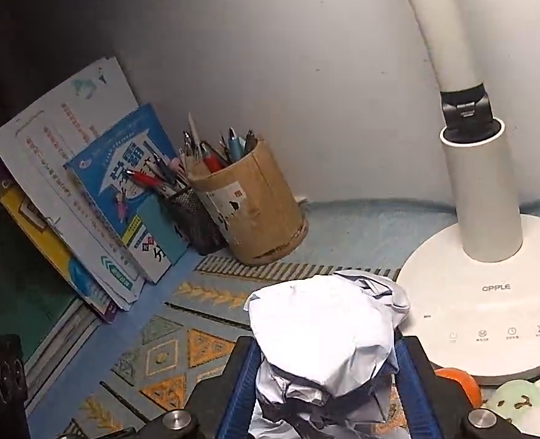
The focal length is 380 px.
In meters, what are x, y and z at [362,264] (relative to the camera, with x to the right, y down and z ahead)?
(0.087, 0.042, 0.347)

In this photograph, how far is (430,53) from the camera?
19.8cm

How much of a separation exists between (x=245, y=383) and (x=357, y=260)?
273 millimetres

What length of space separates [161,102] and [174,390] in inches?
14.53

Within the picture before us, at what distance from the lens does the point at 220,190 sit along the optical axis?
1.243ft

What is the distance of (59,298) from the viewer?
1.647ft

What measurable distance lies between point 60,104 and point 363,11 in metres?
0.390

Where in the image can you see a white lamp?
(497,299)

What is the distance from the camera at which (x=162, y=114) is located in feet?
1.676

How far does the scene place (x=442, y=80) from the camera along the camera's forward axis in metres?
0.204

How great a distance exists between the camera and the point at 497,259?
0.244 meters

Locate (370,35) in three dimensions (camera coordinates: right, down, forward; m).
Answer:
(0.079, -0.155, 0.282)

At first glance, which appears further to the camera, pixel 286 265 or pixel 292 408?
pixel 286 265

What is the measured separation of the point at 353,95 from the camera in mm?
331

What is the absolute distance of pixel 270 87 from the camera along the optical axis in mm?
380

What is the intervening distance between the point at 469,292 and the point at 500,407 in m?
0.100

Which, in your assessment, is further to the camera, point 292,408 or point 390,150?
point 390,150

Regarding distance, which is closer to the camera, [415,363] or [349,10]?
[415,363]
